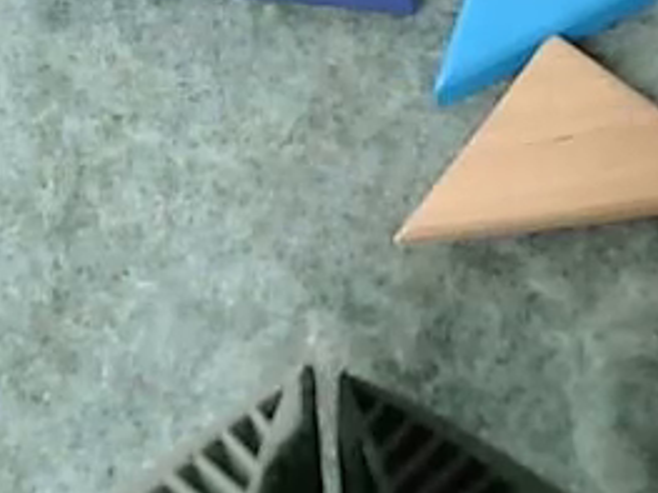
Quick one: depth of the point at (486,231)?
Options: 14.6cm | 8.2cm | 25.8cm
14.6cm
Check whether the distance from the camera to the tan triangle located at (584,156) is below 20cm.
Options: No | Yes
Yes
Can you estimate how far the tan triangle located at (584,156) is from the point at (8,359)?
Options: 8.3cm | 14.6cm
8.3cm
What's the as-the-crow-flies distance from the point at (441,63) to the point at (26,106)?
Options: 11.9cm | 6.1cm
6.1cm
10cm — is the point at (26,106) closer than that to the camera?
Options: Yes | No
No
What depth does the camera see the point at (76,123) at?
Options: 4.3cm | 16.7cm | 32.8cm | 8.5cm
16.7cm
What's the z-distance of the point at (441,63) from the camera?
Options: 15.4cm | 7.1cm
15.4cm
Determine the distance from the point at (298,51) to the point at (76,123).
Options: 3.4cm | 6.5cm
3.4cm
